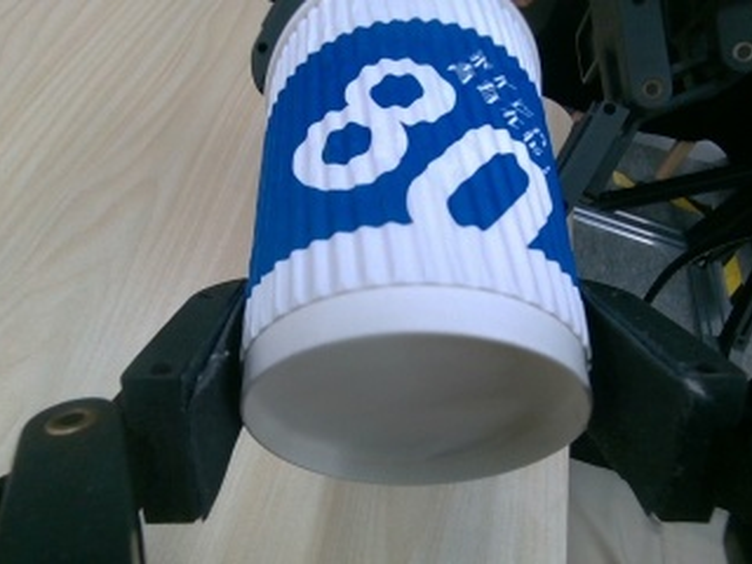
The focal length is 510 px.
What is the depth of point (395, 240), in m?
0.070
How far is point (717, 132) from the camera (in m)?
1.256
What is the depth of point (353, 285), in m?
0.068
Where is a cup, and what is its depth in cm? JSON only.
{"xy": [414, 177], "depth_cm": 7.5}
